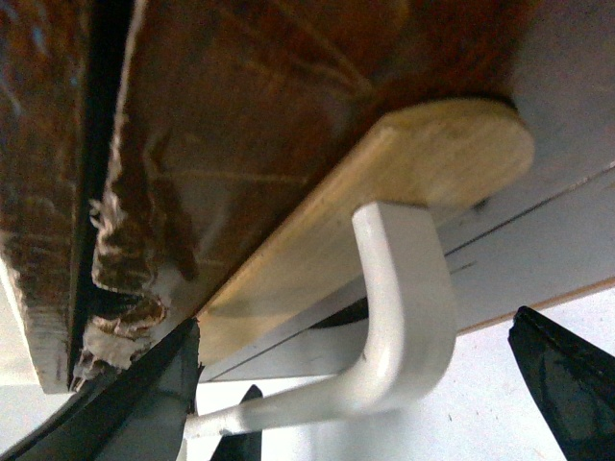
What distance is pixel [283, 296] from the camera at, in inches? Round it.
4 inches

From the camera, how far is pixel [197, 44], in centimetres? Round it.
4 centimetres

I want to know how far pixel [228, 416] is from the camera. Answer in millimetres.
116 millimetres

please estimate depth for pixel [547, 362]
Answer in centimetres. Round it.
9 centimetres

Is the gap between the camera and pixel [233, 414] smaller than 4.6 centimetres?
No

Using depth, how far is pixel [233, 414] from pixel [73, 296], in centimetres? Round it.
6 centimetres

